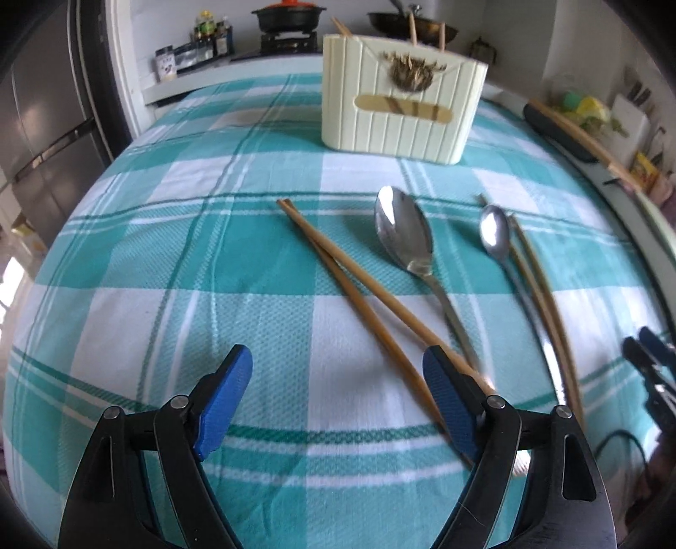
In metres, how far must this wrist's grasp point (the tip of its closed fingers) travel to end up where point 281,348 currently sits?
0.028

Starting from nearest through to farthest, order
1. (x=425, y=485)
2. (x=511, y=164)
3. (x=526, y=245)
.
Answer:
(x=425, y=485) < (x=526, y=245) < (x=511, y=164)

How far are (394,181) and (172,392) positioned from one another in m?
0.234

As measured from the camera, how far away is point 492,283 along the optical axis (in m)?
0.161

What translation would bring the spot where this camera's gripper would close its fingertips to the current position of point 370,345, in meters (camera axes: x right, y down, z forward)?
(0.018, 0.000, 0.003)

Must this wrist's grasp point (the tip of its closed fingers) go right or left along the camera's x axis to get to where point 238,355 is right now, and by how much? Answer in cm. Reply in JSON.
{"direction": "left", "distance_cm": 4.1}

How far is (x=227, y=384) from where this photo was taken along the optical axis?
85mm

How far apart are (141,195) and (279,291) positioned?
205 mm

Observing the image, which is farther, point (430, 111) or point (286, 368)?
point (430, 111)

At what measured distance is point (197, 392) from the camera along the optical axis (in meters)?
0.075

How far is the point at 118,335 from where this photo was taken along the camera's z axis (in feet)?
0.407

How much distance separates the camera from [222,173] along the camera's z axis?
22.4 centimetres

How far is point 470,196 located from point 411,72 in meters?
0.131

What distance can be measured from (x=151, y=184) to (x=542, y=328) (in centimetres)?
38.3

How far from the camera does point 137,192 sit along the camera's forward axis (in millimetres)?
213

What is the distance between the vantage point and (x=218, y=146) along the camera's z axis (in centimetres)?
26.2

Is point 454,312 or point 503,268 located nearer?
point 454,312

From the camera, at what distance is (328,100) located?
0.213 meters

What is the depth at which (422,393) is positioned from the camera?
0.388ft

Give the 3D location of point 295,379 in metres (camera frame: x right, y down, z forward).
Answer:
(-0.020, 0.049, 0.122)

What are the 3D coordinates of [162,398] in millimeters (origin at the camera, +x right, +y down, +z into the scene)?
(-94, 64, 108)

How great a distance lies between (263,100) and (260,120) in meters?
0.121

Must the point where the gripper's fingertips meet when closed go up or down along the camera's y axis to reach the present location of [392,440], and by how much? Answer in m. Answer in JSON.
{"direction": "down", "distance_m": 0.041}

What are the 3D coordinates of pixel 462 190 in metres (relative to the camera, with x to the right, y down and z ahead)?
(0.125, -0.087, 0.224)

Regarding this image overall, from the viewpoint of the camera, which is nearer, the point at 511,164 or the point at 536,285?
the point at 536,285

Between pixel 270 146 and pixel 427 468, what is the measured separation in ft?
1.021

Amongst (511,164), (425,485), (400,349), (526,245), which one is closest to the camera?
(425,485)
